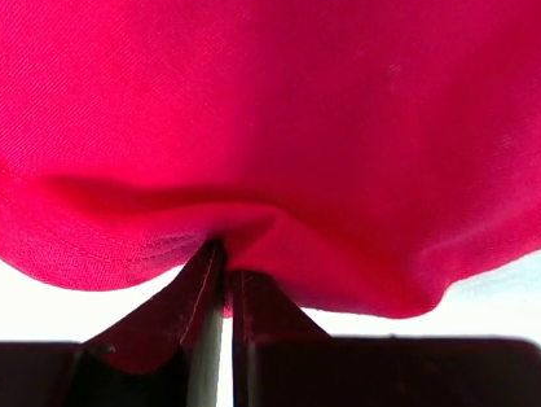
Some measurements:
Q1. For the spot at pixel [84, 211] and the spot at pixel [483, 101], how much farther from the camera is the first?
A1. 0.035 m

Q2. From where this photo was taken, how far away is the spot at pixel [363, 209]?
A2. 0.122 m

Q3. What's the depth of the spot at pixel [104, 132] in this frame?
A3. 0.122 m

